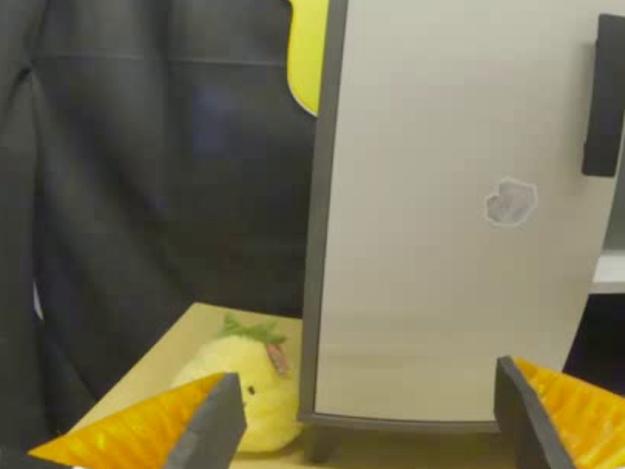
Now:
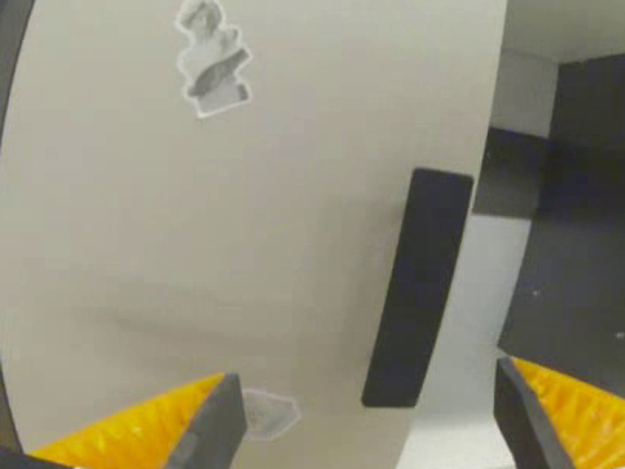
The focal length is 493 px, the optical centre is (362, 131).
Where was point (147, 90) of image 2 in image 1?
out of view
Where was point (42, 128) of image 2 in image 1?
[368, 13]
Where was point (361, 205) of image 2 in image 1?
[567, 50]
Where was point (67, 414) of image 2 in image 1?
[368, 219]
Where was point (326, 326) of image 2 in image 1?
[552, 130]
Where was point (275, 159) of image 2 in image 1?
[515, 22]
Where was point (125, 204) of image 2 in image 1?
[427, 54]
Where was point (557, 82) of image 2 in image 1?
out of view
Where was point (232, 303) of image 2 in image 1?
[494, 115]
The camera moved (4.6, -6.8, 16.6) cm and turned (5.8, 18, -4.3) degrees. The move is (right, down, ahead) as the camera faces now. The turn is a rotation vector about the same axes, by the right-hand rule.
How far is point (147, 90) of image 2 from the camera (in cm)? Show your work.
Same point in image 1: out of view, so can't triangulate
Estimated depth ≈ 21.2 cm
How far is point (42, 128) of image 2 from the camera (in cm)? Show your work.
Same point in image 1: (368, 13)
Lens distortion: too large to triangulate
Estimated depth ≈ 19.9 cm
